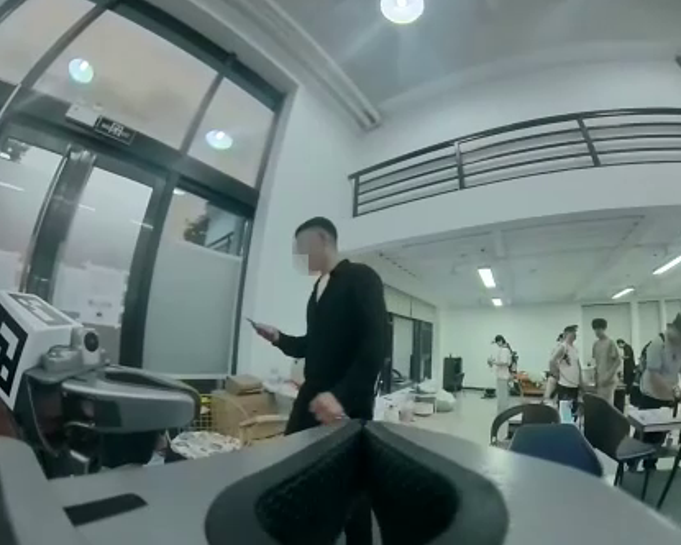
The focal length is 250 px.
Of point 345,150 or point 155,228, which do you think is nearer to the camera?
point 155,228

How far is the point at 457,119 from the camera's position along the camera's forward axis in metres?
3.42

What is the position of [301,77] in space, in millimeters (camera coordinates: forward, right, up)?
(3641, -693, 3284)

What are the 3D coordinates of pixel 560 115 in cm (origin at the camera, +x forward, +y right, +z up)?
(233.8, 287.5, 219.0)

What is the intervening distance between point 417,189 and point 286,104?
2.52 m

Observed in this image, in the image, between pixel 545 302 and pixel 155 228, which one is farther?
pixel 545 302

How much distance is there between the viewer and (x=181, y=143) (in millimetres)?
2512

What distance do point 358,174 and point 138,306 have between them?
145.37 inches

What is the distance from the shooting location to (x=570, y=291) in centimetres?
512.3

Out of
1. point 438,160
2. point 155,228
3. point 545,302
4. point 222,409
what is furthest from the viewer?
point 545,302

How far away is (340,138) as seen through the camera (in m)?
4.26

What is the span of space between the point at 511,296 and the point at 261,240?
6.94 m

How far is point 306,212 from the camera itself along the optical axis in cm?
343.8

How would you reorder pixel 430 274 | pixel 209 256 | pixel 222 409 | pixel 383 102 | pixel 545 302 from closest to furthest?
pixel 222 409, pixel 209 256, pixel 383 102, pixel 430 274, pixel 545 302

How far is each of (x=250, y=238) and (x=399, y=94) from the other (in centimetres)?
378.0

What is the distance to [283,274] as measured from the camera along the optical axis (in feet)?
9.90

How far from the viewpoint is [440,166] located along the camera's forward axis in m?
3.36

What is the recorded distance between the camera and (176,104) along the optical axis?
2470 millimetres

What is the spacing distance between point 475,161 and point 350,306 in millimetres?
3175

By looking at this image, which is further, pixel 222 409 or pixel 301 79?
pixel 301 79

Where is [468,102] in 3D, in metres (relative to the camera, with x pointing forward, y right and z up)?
(3.376, 2.033, 2.832)

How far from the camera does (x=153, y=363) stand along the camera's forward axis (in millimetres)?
2073

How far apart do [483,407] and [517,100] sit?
7.07 metres
